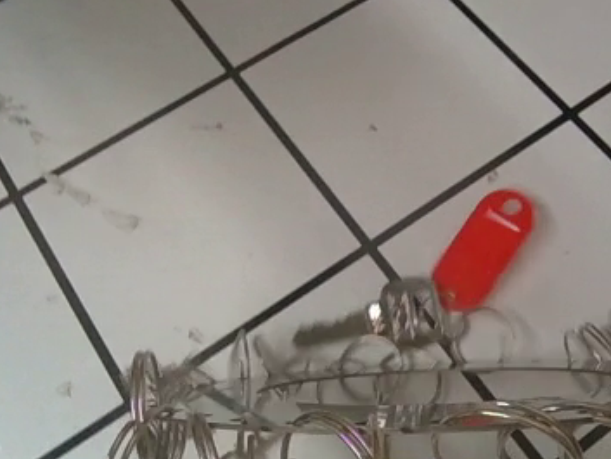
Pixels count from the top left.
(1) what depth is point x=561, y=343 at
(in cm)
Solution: It's roughly 23.0 centimetres from the lens.
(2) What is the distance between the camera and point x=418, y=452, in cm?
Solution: About 22.1 centimetres.
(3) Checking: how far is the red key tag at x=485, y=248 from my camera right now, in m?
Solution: About 0.240 metres.
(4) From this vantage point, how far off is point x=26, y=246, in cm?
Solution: That's 26.8 centimetres.
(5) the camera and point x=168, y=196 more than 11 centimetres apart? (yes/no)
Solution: Yes.
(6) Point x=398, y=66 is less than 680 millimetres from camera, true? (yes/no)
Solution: Yes.
